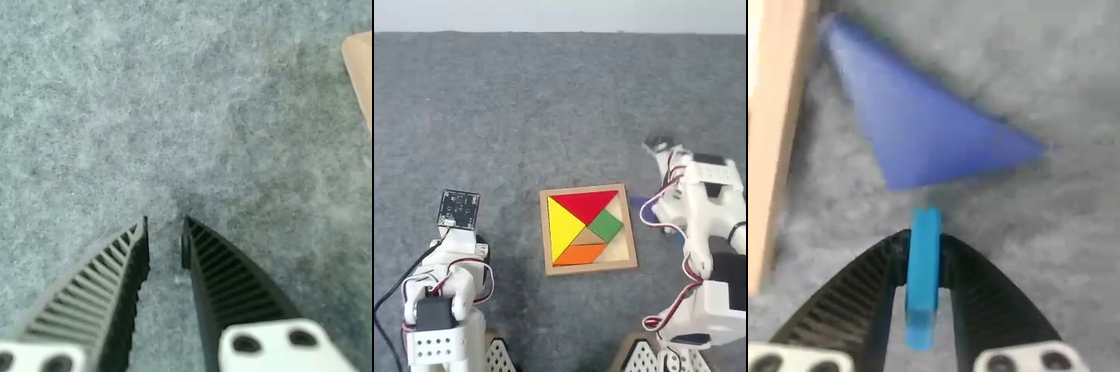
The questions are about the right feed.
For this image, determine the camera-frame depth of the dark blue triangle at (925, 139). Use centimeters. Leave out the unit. 10.7
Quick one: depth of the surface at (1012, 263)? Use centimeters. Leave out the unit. 13.2
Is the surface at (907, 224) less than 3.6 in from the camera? no
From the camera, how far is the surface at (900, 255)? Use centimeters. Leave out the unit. 11.2
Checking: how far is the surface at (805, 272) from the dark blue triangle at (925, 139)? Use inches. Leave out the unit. 3.0
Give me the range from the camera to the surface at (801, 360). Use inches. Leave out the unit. 2.9
